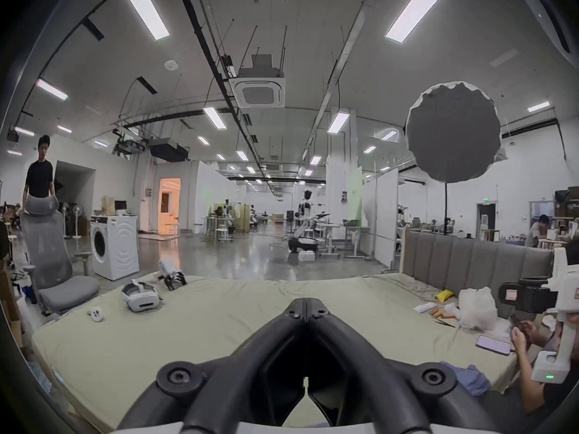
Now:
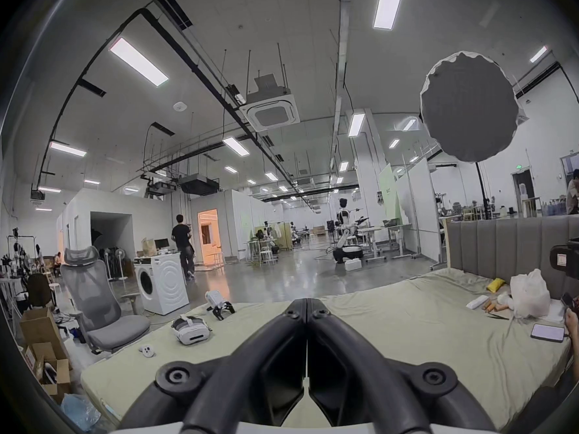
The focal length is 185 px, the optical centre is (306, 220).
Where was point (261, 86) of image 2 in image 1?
[256, 63]
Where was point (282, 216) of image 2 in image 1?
[244, 197]
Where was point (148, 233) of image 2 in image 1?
[109, 191]
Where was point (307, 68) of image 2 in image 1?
[307, 57]
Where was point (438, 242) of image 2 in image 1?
[392, 250]
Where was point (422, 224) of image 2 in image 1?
[380, 230]
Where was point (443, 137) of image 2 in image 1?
[421, 153]
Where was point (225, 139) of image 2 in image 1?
[206, 108]
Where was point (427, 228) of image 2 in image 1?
[384, 234]
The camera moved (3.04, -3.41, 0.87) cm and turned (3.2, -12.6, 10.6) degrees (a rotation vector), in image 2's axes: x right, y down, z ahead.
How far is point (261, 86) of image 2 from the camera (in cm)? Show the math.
In image 1: (256, 63)
Lens distortion: too large to triangulate
Depth by eye ≈ 439.3 cm
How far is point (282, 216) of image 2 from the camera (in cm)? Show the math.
In image 1: (244, 197)
Lens distortion: small
Without the rotation = (244, 197) rotated by (-3.2, 12.6, -10.6) degrees = (285, 216)
Parallax in x = 285 - 282 = 3 px, too small to triangulate
Depth by eye ≈ 802.9 cm
